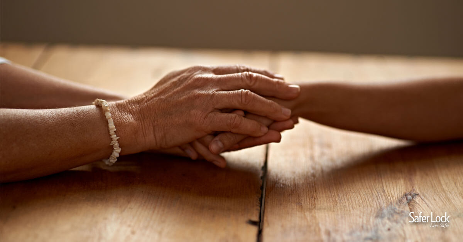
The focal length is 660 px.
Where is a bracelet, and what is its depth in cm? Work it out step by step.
Location: (111, 131)
Edges: (102, 99), (115, 162)
Size in pixels = sqrt((115 - 102)^2 + (162 - 99)^2) = 64 px
Real size ≈ 6.2 cm
Distance = focal length * real size / size in pixels = 660 * 6.2 / 64 = 63.9 cm
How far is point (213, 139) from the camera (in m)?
0.682
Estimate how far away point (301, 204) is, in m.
0.619
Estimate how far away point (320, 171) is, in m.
0.686
